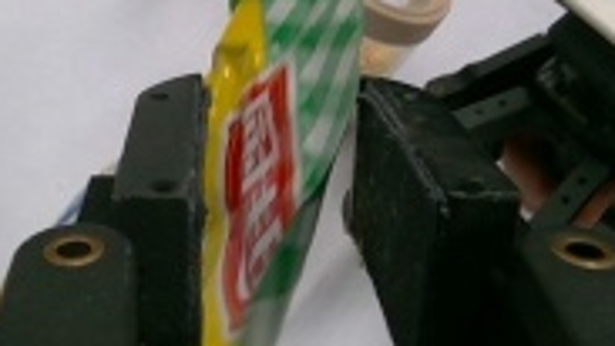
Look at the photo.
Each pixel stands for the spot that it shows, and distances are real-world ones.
The straight-line distance between the point at 115,149 and the point at 351,293 is 12.8cm.
The depth of the point at 38,270 is 6.8cm.
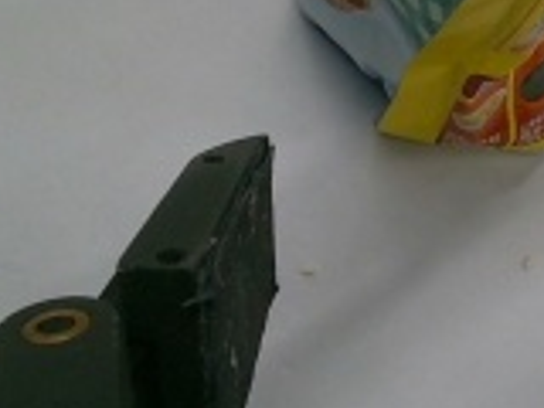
The straight-line distance between the point at 171,236 and the point at 392,45 is 8.4cm.
The depth of the point at 487,266 is 16.5cm.
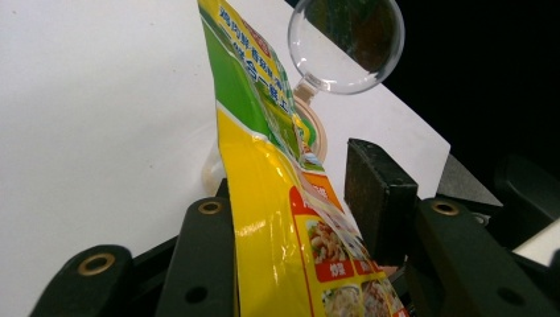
The straight-line distance between the point at 81,124 and the point at 35,130 is 3.1cm.
The depth of the lid at 346,41 is 20.9cm.
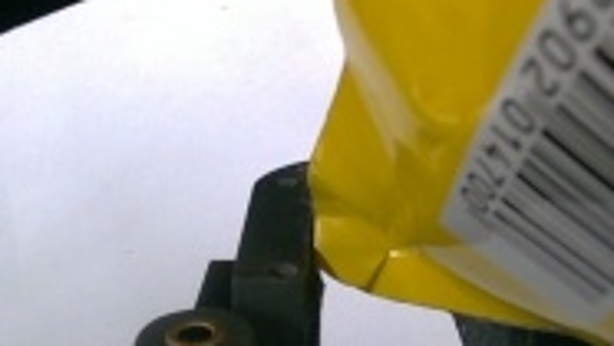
The straight-line distance between the point at 117,341 and the point at 186,123 is 10.7cm.
The depth of the point at 146,182 is 30.2cm.
